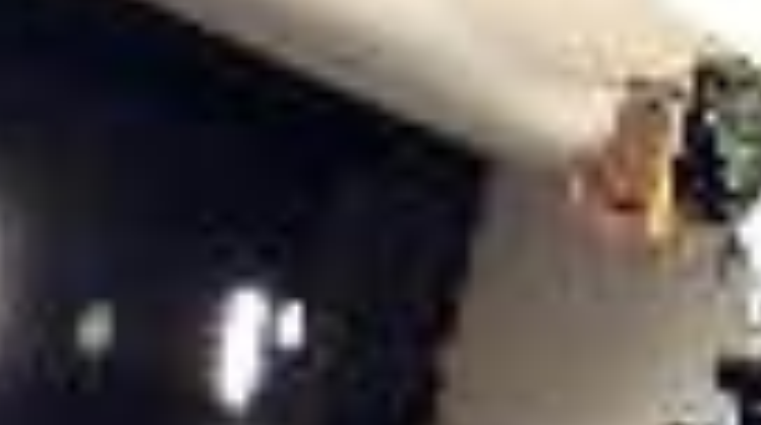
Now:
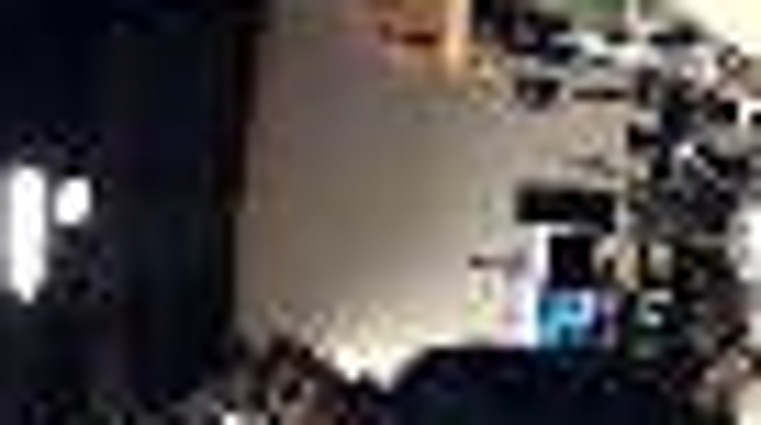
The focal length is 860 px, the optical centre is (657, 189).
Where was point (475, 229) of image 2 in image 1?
[673, 398]
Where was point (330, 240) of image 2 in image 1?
[531, 396]
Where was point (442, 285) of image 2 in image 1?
out of view
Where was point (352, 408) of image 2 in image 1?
out of view
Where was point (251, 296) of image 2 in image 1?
out of view
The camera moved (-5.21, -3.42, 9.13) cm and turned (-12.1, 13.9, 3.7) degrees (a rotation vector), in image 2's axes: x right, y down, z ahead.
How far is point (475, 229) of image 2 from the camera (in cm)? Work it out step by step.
Same point in image 1: (673, 398)
Lens distortion: small
Without the rotation = (673, 398) rotated by (12.1, -13.9, -3.7) degrees = (471, 220)
Shift in y = 220 - 229 = -9 px, too small to triangulate
Estimated depth: about 534.0 cm
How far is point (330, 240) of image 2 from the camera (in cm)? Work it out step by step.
Same point in image 1: (531, 396)
Lens distortion: too large to triangulate
Estimated depth: about 533.1 cm
